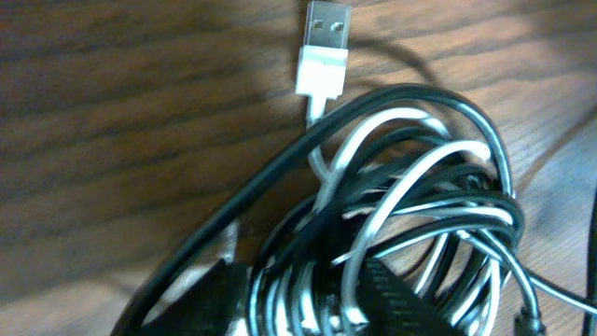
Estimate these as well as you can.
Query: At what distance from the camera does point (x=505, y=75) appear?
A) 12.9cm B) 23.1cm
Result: A
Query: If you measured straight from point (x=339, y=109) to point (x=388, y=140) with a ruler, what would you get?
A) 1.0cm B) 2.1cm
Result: B
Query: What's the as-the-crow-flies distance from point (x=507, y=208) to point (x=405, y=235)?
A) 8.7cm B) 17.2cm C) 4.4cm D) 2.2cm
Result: C
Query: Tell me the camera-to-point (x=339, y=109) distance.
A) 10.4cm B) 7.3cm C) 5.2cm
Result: A
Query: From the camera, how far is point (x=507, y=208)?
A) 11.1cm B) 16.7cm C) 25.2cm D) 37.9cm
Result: A
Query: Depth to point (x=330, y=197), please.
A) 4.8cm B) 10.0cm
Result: B
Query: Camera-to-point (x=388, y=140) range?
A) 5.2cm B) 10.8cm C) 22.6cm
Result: B
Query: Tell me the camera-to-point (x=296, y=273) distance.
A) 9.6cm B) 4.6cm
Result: A
